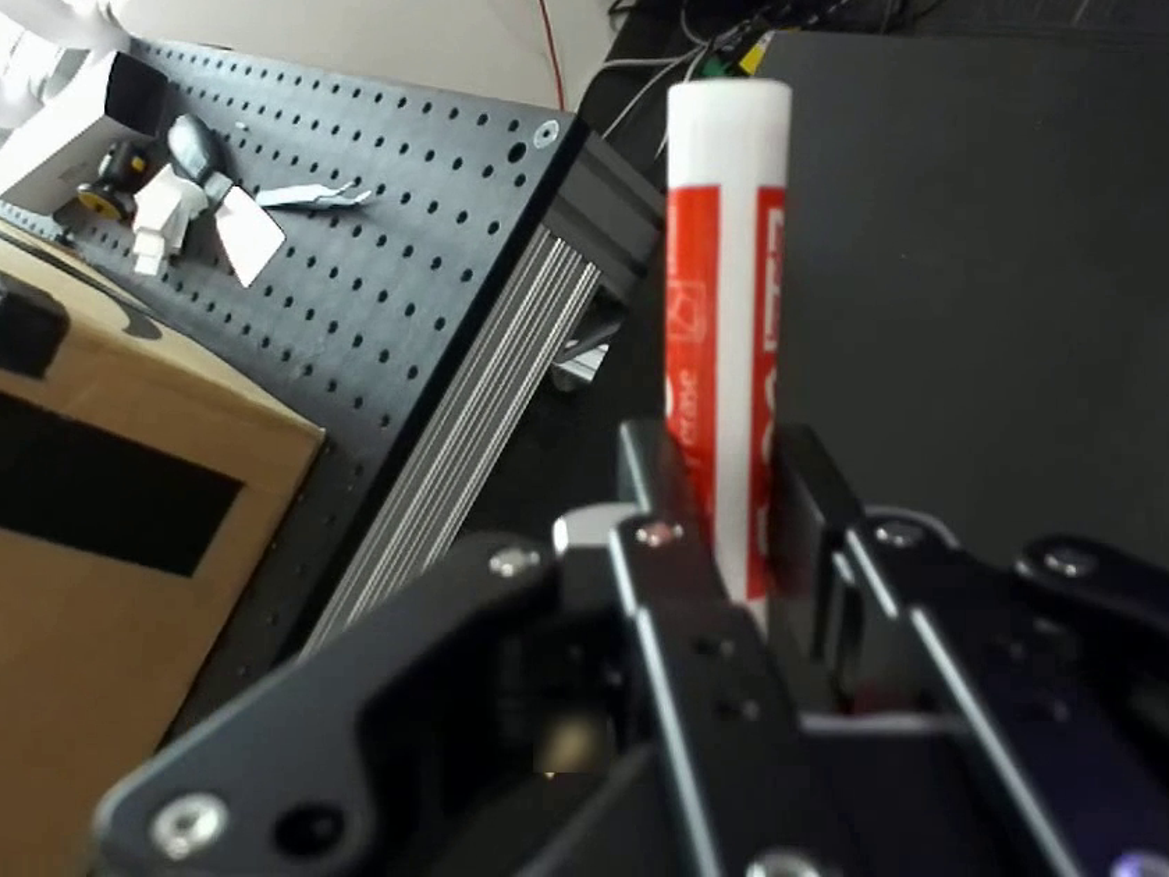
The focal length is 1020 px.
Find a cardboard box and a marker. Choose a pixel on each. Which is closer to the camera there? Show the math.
Cardboard box: pixel (6, 656), depth ≈ 40.5 cm
Marker: pixel (724, 266), depth ≈ 14.8 cm
Depths: 14.8 < 40.5
Answer: marker
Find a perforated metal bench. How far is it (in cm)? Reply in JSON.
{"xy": [411, 266], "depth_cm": 47.6}
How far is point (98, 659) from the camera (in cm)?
43.4
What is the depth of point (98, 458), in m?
0.402
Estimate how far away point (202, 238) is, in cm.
61.3
